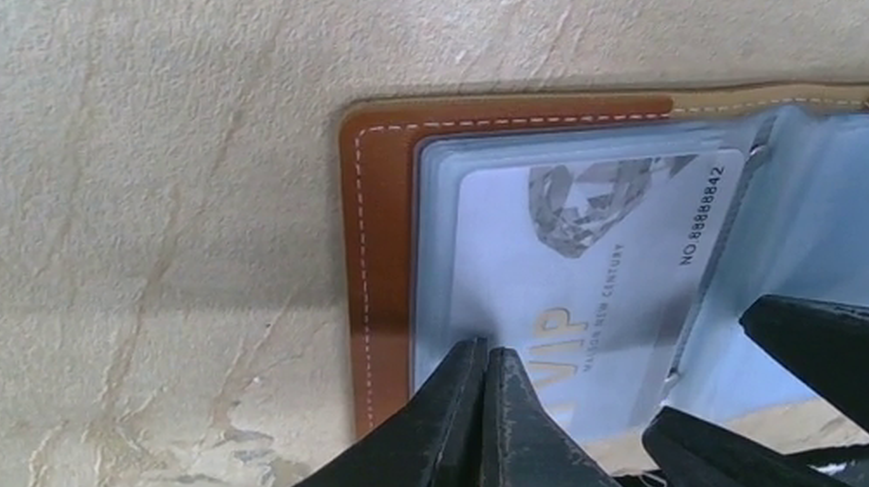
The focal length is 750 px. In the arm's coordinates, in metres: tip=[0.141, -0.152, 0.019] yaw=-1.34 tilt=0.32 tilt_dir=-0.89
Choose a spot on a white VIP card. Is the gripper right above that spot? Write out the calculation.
White VIP card: pixel (595, 257)
Going straight down, the gripper lands at: (468, 305)
Error right in the picture ≈ 0.024 m
Error up in the picture ≈ 0.015 m
Picture right, in the arm's axes = (cos(yaw), sin(yaw)) = (cos(-1.34), sin(-1.34)) = (0.229, -0.973)
Picture up, in the arm's axes = (-sin(yaw), cos(yaw)) = (0.973, 0.229)
Move = error right × picture right + error up × picture up = 0.024 × (0.229, -0.973) + 0.015 × (0.973, 0.229) = (0.020, -0.020) m
Target = tip + move = (0.141, -0.152) + (0.020, -0.020) = (0.161, -0.172) m
Distance to move = √(0.020² + (-0.020)²) = 0.028 m
Lined up (within 0.02 m)? 0.028 ≥ 0.02, so no
